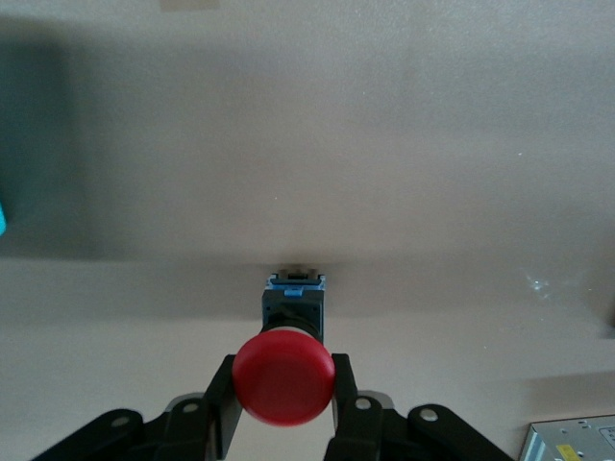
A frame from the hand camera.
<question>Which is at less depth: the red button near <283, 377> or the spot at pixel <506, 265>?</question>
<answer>Closer: the red button near <283, 377></answer>
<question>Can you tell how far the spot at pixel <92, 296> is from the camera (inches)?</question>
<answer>It's 8.4 in away.</answer>
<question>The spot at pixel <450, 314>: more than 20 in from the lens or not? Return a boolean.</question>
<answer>false</answer>
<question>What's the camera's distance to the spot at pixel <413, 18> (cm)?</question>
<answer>Roughly 16.3 cm from the viewpoint.</answer>
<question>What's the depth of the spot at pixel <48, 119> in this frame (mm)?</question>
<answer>Its depth is about 170 mm.</answer>
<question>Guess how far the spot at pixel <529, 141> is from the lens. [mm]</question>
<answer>Somewhere near 192 mm.</answer>
